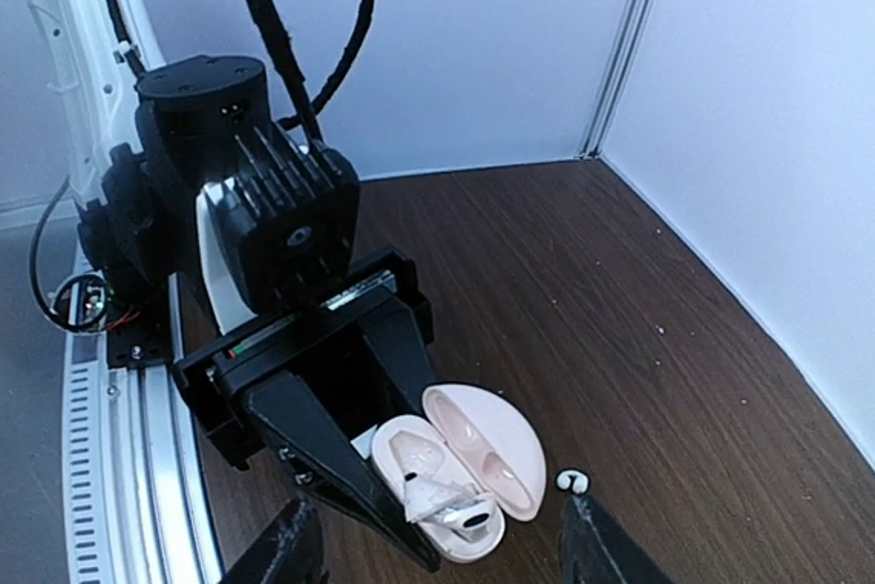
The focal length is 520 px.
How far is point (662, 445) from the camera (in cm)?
46.7
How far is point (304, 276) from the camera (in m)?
0.142
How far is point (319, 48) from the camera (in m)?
0.619
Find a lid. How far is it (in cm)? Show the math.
Pixel: (489, 434)
Endpoints: (465, 465), (523, 416)
Span in the image = √((523 − 465)² + (465 − 416)²) = 76 px
Real span ≈ 2.1 cm
Distance from the camera = focal length × real span ÷ span in the image = 520 × 2.1 ÷ 76 = 14.4 cm
